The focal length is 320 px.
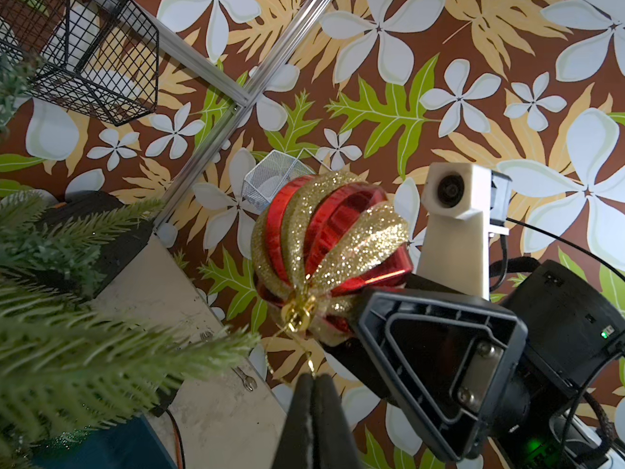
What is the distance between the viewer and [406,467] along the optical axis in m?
0.678

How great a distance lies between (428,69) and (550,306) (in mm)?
573

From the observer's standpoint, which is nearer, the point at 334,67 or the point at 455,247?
the point at 455,247

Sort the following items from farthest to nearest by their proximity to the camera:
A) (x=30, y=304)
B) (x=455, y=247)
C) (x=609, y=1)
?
(x=609, y=1) → (x=455, y=247) → (x=30, y=304)

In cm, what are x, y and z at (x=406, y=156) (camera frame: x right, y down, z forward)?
(19.7, -15.5, 66.3)

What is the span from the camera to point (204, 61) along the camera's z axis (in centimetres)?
58.6

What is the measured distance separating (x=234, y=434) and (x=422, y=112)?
66.9 cm

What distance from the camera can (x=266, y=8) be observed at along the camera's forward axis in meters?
0.634

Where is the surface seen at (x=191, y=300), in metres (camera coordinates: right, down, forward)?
(-0.269, 0.136, 0.721)

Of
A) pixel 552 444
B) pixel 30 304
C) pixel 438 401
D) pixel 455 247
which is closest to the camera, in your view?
pixel 30 304

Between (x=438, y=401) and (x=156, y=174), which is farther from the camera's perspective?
(x=156, y=174)

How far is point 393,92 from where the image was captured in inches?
26.37

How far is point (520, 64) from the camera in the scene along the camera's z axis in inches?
23.17

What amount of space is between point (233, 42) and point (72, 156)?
1.200ft

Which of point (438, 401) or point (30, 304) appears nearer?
point (30, 304)

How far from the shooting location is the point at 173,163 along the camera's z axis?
0.771 meters

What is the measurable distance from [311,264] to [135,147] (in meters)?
0.658

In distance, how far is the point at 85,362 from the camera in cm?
8.7

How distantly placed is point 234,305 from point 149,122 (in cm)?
43.9

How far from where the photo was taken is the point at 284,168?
2.338 ft

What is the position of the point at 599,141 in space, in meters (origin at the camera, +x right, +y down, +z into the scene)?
(0.508, -0.156, 0.553)

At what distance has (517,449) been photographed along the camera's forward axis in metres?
0.235

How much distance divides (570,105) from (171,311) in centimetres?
84.2
